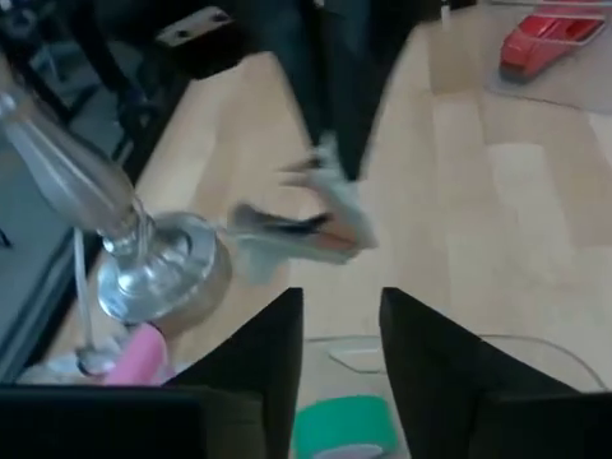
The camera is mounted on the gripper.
Aiming the tool tip at the plain pink roll at 143,365 without moving forward requires 4.6 inches to the left and 4.8 inches down.
Only counting the approach direction, the plain pink roll at 143,365 is forward of the fingertip plane by 5.2 inches.
